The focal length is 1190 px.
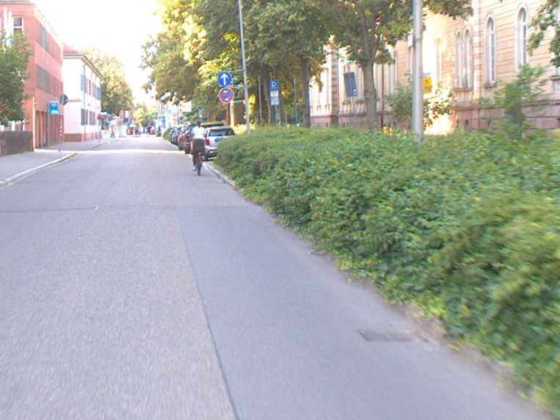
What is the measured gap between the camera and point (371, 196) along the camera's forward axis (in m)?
13.3

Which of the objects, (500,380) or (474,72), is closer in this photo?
(500,380)

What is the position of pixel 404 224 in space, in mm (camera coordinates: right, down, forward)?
(1173, 125, 11507)

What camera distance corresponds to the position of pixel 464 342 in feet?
27.6

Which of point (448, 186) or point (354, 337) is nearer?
point (354, 337)

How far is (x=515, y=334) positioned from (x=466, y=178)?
13.7ft

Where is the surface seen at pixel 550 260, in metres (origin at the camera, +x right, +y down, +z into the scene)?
(1.67, 0.29, 7.63)

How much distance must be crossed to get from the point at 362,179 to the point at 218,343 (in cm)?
551

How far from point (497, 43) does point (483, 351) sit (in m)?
56.3

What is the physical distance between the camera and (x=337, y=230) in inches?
558

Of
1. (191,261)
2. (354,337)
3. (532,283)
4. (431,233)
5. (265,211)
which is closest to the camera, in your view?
(532,283)

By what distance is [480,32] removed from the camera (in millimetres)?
65534

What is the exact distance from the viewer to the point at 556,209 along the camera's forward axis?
8268mm

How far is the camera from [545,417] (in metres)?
6.84

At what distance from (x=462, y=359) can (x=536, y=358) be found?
1.17 meters

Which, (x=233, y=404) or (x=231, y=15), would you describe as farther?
(x=231, y=15)

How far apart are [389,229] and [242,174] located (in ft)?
70.9

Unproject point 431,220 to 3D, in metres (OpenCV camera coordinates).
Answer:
(1.37, 0.09, 11.02)

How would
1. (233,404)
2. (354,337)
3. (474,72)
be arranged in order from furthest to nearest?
(474,72) → (354,337) → (233,404)

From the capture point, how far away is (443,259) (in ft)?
31.9

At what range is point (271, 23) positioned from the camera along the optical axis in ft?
156

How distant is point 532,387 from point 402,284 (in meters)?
3.60

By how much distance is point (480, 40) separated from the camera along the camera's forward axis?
6549 centimetres
